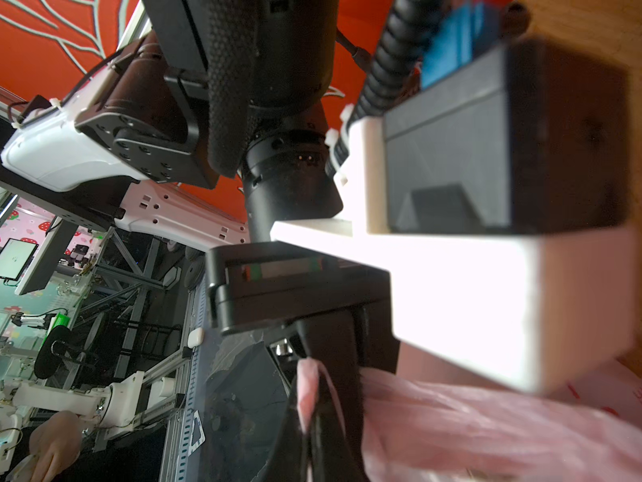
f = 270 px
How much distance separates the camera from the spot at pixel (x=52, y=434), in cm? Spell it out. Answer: Seventy-two centimetres
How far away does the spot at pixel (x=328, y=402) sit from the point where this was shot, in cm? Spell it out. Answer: Eight centimetres
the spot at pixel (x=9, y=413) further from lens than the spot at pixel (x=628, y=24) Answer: Yes
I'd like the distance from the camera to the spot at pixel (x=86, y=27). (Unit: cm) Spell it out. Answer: Forty-four centimetres
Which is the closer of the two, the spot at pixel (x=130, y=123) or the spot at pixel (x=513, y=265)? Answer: The spot at pixel (x=513, y=265)
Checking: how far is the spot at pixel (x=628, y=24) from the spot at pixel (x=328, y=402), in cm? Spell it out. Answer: Fifty-four centimetres
